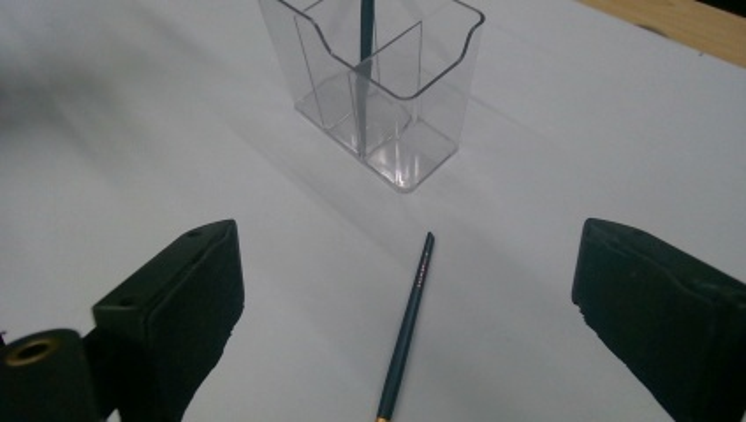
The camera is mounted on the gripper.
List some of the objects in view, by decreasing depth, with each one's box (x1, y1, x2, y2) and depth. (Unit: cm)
1. dark green paintbrush: [355, 0, 375, 158], 24.4 cm
2. clear plastic organizer: [259, 0, 484, 192], 23.8 cm
3. dark green paintbrush: [377, 232, 435, 422], 20.6 cm

